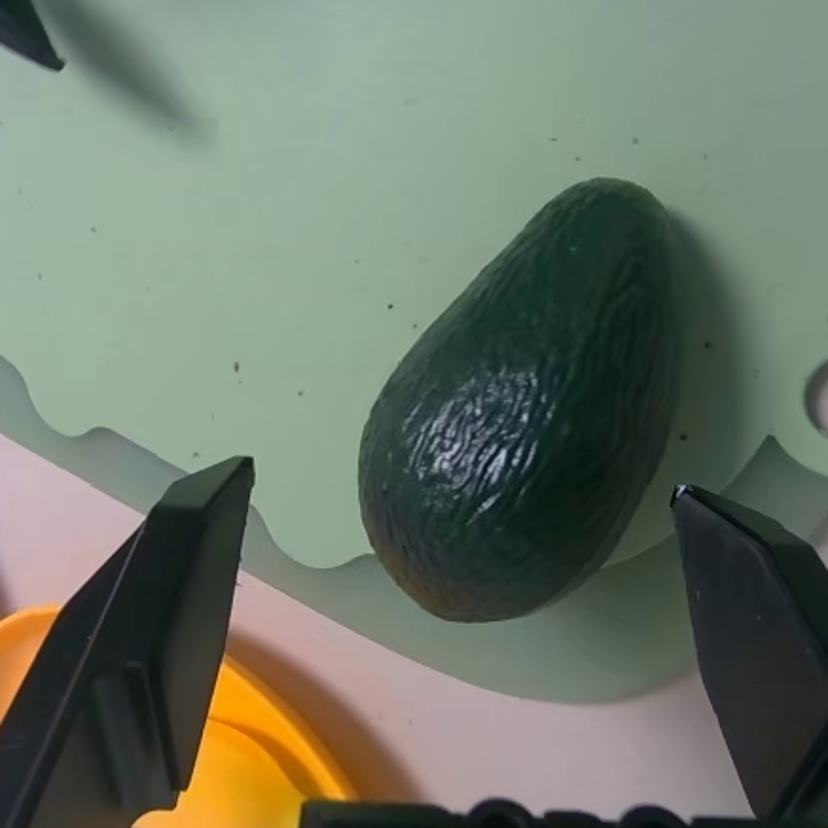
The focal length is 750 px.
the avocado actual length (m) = 0.077
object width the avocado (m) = 0.051
